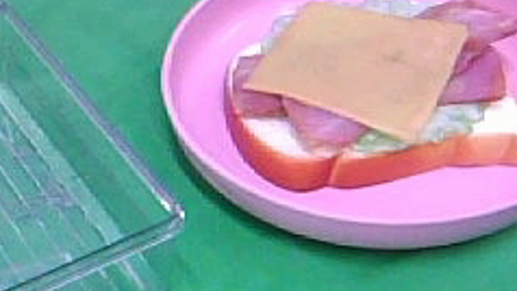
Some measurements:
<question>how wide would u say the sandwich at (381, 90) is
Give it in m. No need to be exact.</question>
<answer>0.13</answer>
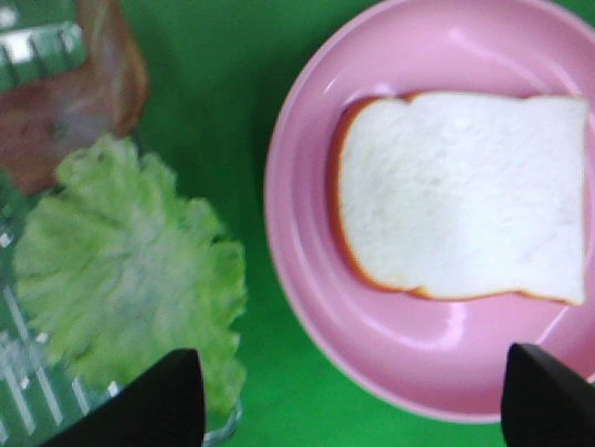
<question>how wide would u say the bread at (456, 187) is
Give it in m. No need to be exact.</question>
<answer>0.12</answer>
